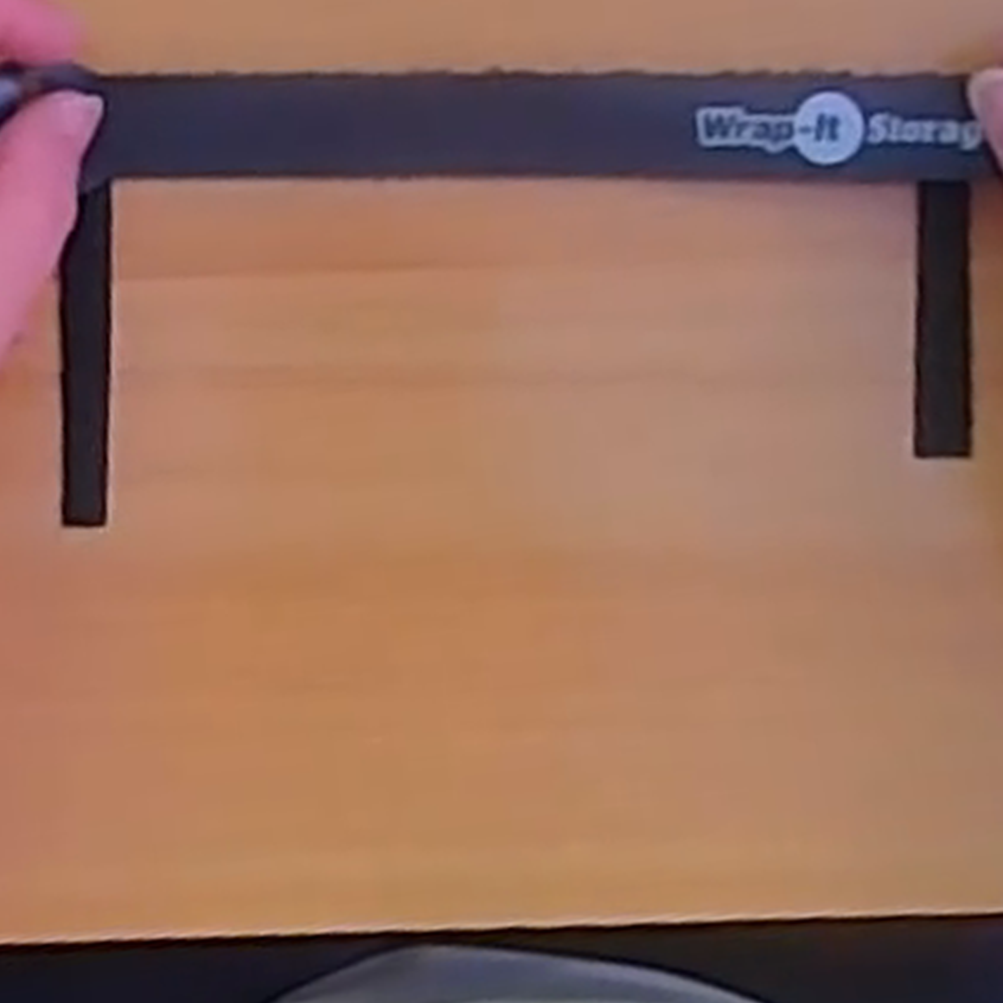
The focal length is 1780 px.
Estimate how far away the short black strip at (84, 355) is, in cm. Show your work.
Endpoints: (86, 190), (84, 529)
Actual span: about 6.2 cm
Span in the image = sqrt((86 - 84)^2 + (529 - 190)^2) = 339 px
Depth = focal length * actual span / span in the image = 1780 * 6.2 / 339 = 32.6 cm
